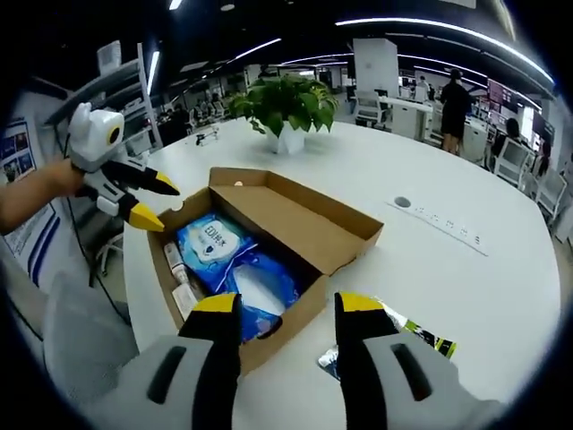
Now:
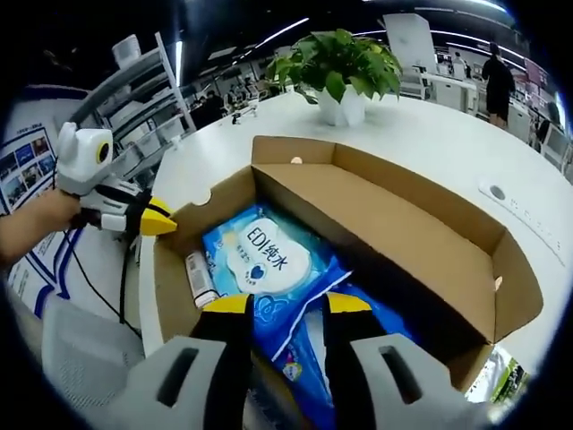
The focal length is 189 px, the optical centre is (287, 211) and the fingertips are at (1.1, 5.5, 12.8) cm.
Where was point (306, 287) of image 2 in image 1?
[234, 253]
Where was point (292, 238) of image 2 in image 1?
[230, 231]
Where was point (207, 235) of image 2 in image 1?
[179, 230]
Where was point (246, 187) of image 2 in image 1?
[205, 201]
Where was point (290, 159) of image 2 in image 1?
[234, 183]
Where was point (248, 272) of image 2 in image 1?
[204, 250]
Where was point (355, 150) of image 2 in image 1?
[281, 176]
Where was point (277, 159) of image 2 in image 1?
[226, 182]
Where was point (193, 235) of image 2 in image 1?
[170, 230]
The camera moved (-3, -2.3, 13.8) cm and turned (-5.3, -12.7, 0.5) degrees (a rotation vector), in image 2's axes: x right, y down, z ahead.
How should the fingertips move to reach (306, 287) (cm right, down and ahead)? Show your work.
In image 1: (234, 253)
Lens distortion: small
Without the rotation = (234, 253) rotated by (5.3, 12.7, -0.5) degrees = (278, 234)
Parallax in y = 234 − 287 = -53 px
Pixels from centre = 234 − 211 = 23 px
Depth = (focal length × move down − pixels from centre × move ahead) / parallax = (189 × (-2.3) − 23 × 13.8) / (-53) = (-434.7 − 317.4) / (-53) = -752.1 / (-53) = 14.2 cm
Right of the camera ≈ 1.5 cm
Down from the camera ≈ 6.1 cm
From the fingertips = (right, down, depth) − fingertips = (1.5, 6.1, 14.2) − (1.1, 5.5, 12.8) = (0.4, 0.6, 1.4) cm
Between the fingers? maybe
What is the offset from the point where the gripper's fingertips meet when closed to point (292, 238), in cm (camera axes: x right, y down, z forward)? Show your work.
In image 1: (230, 231)
Lens distortion: small
Without the rotation = (230, 231) rotated by (5.3, 12.7, -0.5) degrees = (274, 213)
Parallax in y = 213 − 238 = -25 px
Pixels from centre = 213 − 211 = 2 px
Depth = (focal length × move down − pixels from centre × move ahead) / parallax = (189 × (-2.3) − 2 × 13.8) / (-25) = (-434.7 − 27.6) / (-25) = -462.3 / (-25) = 18.5 cm
Right of the camera = (x − centre x) × depth / focal length = (292 − 287) × 18.5 / 189 = 0.5 cm
Down from the camera = (y − centre y) × depth / focal length = (238 − 211) × 18.5 / 189 = 2.6 cm
From the fingertips = (right, down, depth) − fingertips = (0.5, 2.6, 18.5) − (1.1, 5.5, 12.8) = (-0.6, -2.9, 5.7) cm
Between the fingers? no
